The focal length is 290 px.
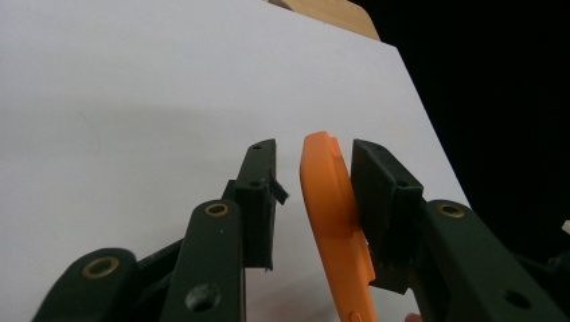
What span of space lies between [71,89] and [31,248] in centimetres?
9.1

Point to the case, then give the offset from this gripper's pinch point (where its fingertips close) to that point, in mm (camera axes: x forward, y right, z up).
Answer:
[330, 201], offset (-20, 4, -11)

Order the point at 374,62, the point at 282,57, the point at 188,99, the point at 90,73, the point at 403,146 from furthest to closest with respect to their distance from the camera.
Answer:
the point at 374,62, the point at 403,146, the point at 282,57, the point at 188,99, the point at 90,73

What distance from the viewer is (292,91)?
0.966 feet

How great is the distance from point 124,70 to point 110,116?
0.122 feet

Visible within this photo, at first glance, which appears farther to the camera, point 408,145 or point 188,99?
point 408,145

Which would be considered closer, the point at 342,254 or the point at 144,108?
the point at 342,254

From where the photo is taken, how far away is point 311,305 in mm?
216

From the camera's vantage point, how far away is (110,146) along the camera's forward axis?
17.2 centimetres

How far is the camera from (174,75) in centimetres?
21.7

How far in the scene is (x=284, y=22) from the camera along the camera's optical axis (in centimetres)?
33.2

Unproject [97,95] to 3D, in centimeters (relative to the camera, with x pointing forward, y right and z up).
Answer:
(17.9, -11.6, 4.0)

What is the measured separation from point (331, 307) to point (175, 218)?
139 mm

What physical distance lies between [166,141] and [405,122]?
34.6cm

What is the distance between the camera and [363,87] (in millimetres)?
389

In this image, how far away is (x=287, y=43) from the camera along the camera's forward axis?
32.0cm

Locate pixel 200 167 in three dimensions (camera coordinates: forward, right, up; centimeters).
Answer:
(20.3, -5.8, -0.4)

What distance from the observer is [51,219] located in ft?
0.471
